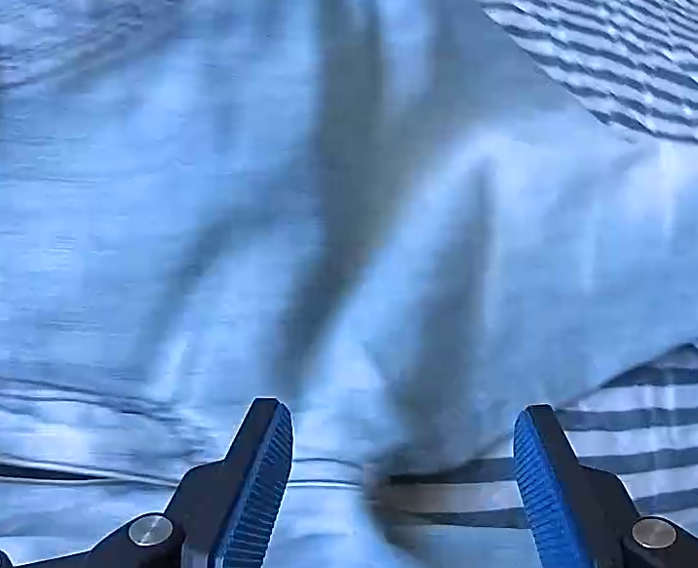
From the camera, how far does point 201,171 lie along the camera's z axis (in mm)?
192

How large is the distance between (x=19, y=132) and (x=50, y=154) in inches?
0.54

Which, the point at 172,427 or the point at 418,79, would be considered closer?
the point at 172,427

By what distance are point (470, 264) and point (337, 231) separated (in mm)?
70

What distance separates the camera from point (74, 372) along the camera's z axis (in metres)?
0.180

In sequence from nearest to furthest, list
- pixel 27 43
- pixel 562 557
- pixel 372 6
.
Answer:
pixel 562 557 → pixel 27 43 → pixel 372 6

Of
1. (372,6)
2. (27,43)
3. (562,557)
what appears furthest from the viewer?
(372,6)

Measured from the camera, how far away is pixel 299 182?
0.207 m

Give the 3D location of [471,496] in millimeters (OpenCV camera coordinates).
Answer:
(49, 88, 237)

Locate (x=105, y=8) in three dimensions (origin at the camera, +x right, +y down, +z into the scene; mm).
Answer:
(-83, -89, 177)

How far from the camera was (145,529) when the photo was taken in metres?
0.075

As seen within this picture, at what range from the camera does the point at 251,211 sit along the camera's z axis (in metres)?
0.198

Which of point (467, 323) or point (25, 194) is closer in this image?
point (25, 194)

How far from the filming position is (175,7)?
0.186 meters

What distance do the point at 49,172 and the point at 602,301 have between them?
0.815 ft

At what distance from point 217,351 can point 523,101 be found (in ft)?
0.722

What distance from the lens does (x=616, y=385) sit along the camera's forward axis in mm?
276

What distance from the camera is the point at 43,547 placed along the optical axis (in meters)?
0.161

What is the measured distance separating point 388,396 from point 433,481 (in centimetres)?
5.0

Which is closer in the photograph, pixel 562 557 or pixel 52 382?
pixel 562 557

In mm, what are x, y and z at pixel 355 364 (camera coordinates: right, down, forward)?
(2, 28, 211)

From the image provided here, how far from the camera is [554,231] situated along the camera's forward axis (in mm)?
291

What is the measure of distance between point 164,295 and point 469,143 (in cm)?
17.2
